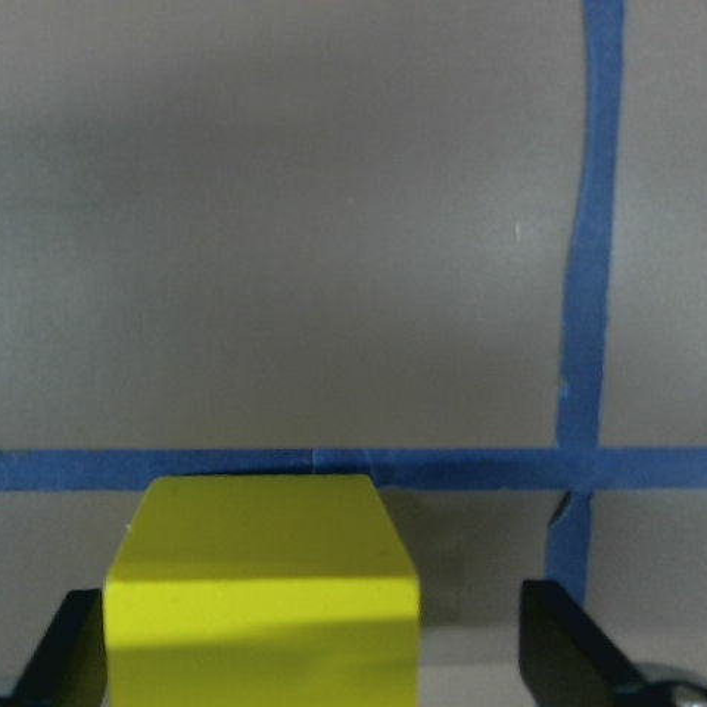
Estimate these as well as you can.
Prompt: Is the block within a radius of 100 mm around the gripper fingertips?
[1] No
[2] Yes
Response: 2

